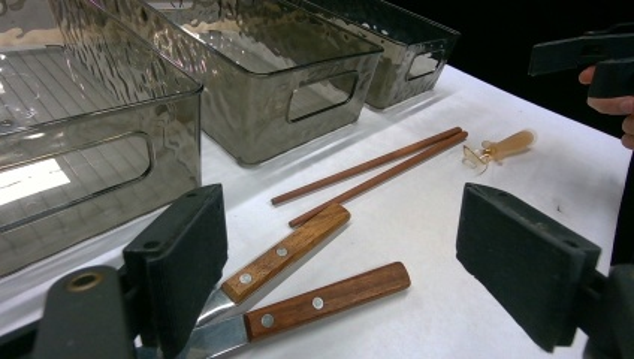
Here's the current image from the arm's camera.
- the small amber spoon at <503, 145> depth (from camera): 34.6 cm
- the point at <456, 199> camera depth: 27.5 cm
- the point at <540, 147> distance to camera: 39.2 cm
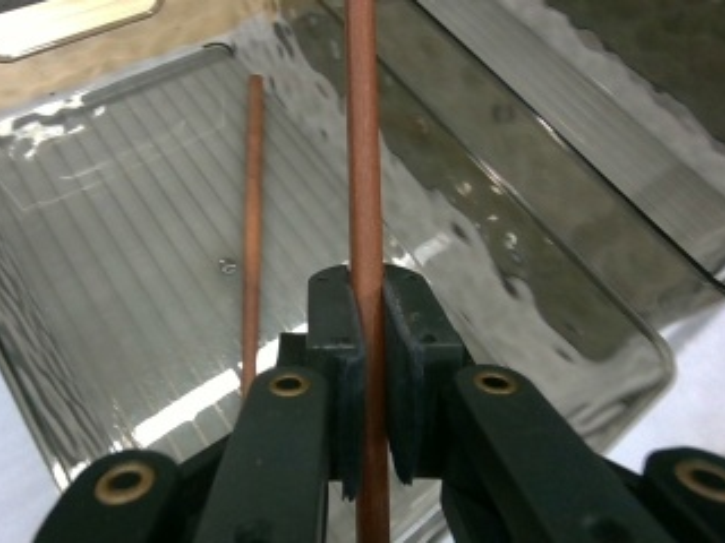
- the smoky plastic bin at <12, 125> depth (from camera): 22.6 cm
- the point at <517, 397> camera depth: 6.9 cm
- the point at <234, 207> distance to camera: 23.0 cm
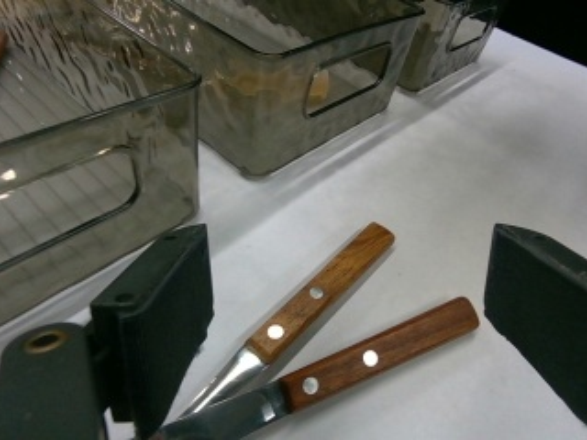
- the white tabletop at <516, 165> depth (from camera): 29.0 cm
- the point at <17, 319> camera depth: 16.0 cm
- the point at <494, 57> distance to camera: 43.3 cm
